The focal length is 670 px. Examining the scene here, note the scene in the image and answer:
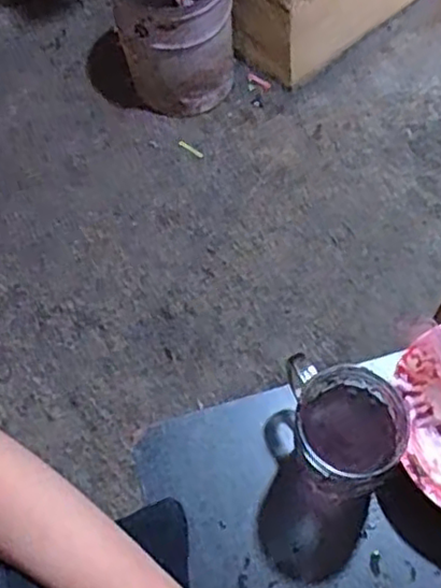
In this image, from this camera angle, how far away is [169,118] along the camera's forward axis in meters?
1.591

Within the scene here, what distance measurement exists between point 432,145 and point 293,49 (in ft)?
1.358

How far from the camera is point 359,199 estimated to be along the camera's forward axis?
1495 millimetres

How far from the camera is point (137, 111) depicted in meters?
1.580

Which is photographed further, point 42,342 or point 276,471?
point 42,342

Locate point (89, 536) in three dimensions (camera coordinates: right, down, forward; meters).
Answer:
(-0.074, 0.136, 0.402)

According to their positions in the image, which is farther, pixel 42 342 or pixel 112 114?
pixel 112 114

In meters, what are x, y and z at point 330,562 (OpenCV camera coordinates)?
(0.084, 0.202, 0.544)

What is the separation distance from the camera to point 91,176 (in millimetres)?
1533

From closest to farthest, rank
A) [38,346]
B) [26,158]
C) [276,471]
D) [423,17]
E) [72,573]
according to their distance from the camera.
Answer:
[72,573] → [276,471] → [38,346] → [26,158] → [423,17]

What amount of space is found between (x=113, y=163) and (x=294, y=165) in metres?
0.425

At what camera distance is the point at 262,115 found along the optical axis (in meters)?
1.632

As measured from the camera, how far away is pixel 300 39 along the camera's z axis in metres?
1.594

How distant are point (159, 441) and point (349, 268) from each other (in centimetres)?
92.7

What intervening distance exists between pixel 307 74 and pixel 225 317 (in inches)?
28.39

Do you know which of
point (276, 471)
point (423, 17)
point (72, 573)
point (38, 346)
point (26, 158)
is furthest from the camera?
point (423, 17)

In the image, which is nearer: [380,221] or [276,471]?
[276,471]

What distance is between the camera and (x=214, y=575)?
54.8 centimetres

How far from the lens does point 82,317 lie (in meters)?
1.403

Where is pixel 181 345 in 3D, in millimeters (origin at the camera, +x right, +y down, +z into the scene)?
(-80, 101, 1388)

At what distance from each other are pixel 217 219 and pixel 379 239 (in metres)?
0.358

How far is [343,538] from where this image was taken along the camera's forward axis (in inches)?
21.62

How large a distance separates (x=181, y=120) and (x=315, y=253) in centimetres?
47.4
